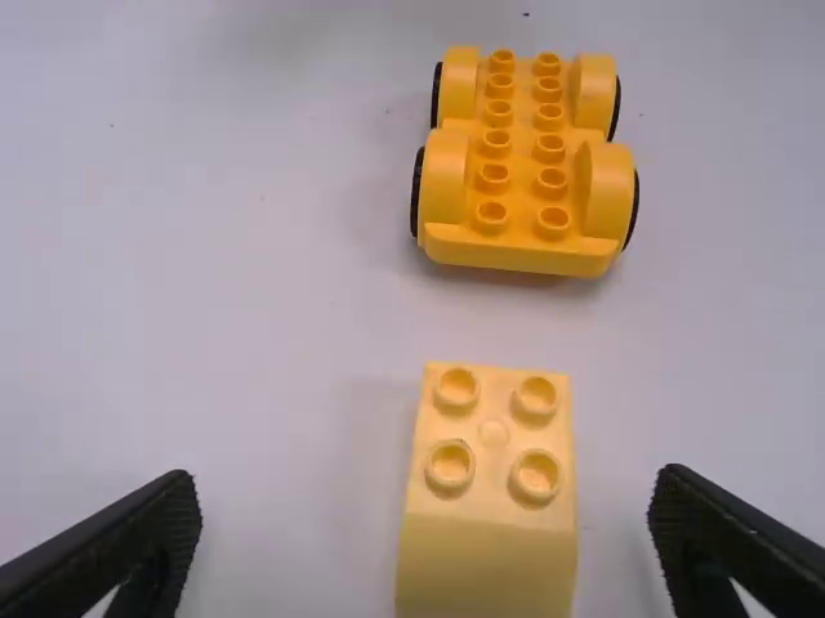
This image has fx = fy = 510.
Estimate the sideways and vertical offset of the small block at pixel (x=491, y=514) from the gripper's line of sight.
right by 1.2cm, then down by 0.1cm
